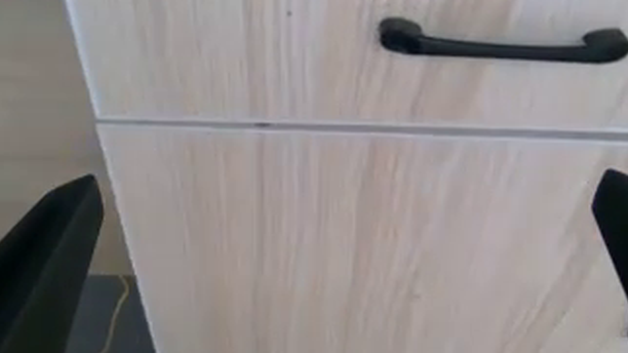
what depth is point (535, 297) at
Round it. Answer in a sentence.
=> The camera is 22 inches from point (535, 297).
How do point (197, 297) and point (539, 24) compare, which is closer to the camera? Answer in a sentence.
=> Point (539, 24) is nearer the lens.
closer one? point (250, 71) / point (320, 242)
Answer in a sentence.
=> The closer one is point (250, 71).
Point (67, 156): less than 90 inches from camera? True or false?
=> true
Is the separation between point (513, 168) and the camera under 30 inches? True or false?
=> true
